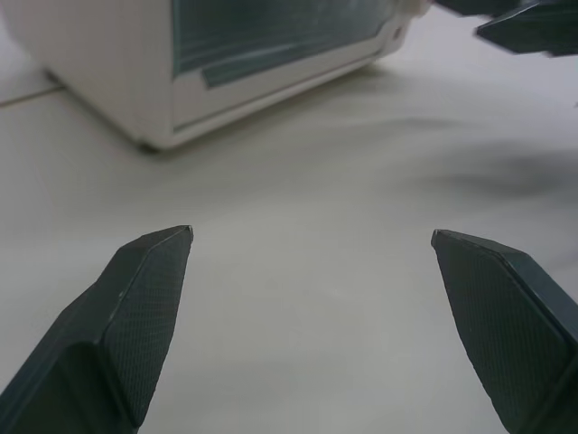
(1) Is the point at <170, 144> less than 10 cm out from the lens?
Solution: No.
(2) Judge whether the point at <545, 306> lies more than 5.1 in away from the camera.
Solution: No.
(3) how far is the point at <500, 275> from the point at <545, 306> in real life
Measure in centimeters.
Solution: 1.1
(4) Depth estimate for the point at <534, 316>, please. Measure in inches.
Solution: 2.5
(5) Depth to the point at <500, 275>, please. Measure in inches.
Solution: 2.8
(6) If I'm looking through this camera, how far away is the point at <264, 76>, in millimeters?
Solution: 244
